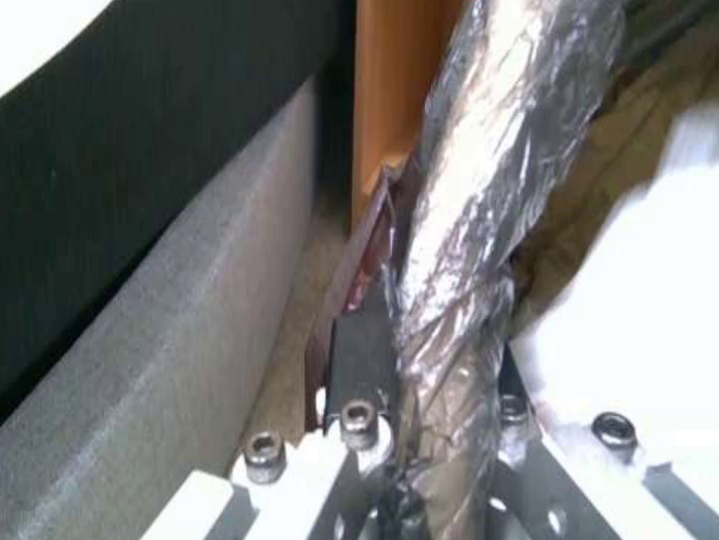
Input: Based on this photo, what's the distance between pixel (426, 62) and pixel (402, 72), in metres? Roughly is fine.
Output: Around 0.07 m, point to point.
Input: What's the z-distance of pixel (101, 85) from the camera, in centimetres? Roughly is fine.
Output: 24 cm, roughly.
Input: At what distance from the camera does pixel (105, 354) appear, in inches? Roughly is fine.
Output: Estimated at 11 in.
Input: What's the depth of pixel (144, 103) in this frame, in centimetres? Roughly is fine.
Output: It's 27 cm away.
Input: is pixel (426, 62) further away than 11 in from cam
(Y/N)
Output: Y
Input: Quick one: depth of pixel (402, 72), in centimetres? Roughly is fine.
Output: 54 cm, roughly.
